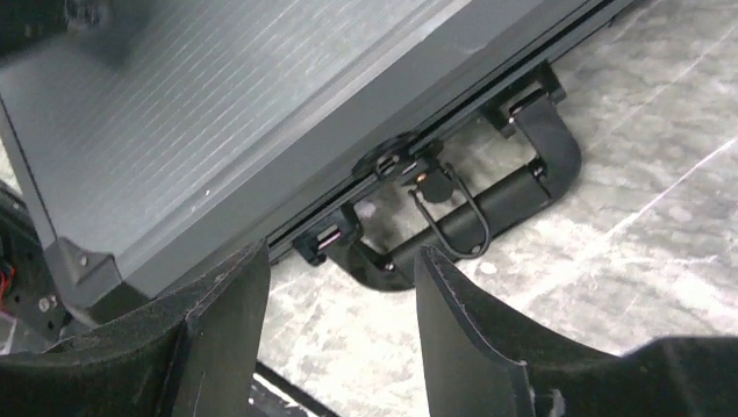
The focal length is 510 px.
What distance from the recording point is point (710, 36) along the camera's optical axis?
0.24 metres

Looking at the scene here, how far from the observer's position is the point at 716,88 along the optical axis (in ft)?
0.79

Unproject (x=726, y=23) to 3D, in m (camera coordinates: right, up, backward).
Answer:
(0.169, 0.087, -0.236)

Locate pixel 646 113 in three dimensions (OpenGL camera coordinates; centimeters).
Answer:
(13.9, 4.8, -25.1)

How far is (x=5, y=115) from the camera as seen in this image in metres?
0.25

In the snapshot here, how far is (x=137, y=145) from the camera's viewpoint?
0.21 metres

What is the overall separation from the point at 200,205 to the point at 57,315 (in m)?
0.27

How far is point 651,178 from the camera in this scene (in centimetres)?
25.4

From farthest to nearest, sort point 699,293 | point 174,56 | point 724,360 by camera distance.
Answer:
point 699,293 → point 174,56 → point 724,360

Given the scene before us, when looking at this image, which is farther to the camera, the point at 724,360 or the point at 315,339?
the point at 315,339

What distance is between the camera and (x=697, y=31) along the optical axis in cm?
24.0

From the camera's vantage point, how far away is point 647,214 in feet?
0.84

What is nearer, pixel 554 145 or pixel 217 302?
pixel 217 302

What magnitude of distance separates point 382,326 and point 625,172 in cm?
16.2

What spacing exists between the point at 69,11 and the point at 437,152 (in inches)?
6.86

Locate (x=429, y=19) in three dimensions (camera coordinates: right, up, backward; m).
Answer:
(0.020, 0.064, -0.169)

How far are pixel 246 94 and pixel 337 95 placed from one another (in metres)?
0.04

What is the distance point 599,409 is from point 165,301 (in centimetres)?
8.1

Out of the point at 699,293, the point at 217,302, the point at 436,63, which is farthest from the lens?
the point at 699,293

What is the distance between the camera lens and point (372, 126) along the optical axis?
192 millimetres

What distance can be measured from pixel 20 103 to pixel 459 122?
218 millimetres

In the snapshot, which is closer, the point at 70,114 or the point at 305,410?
the point at 70,114

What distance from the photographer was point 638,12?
0.25 metres
